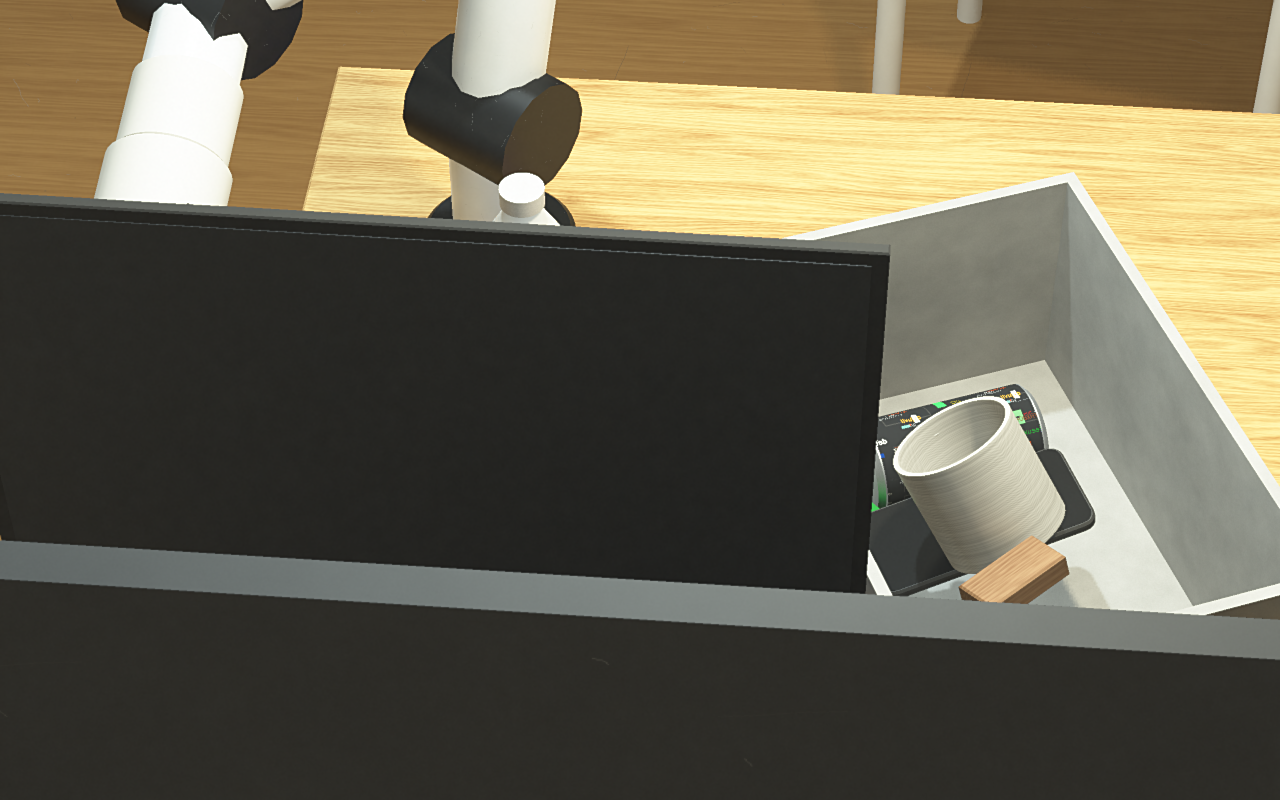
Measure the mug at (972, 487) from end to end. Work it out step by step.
Actual size: about 7.8 cm
Endpoints: (923, 515), (1035, 452)
Size in pixels = sqrt((1035 - 923)^2 + (515 - 452)^2) = 129 px
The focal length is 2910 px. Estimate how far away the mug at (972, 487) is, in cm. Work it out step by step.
Depth = focal length * actual size / size in pixels = 2910 * 7.8 / 129 = 176.0 cm
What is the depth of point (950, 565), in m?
1.834
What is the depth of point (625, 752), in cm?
119.0
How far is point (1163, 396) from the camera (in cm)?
187.0
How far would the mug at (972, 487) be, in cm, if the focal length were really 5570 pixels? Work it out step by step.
Depth = focal length * actual size / size in pixels = 5570 * 7.8 / 129 = 336.8 cm
